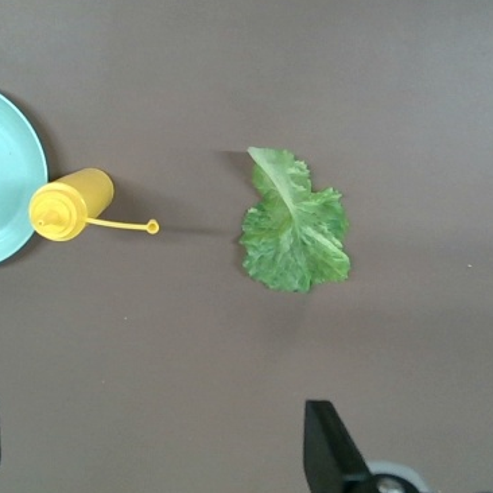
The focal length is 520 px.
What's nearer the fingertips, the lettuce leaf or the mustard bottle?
Pretty sure it's the mustard bottle.
